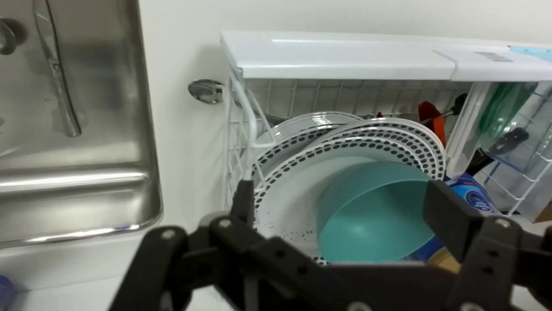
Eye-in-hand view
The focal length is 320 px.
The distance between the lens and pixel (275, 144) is 0.401 m.
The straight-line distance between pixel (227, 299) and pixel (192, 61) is 0.316 m.
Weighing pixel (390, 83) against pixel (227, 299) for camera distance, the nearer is pixel (227, 299).
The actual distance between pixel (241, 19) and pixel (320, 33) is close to 0.091 m.
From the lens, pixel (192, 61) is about 0.370 m away.
